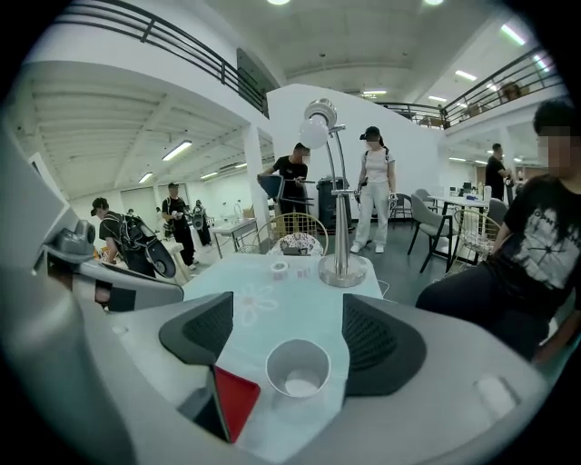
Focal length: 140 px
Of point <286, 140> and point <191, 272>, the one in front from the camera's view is point <191, 272>.
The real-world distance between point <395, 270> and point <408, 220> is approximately 1.93 m.
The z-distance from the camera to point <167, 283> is 0.10 m.
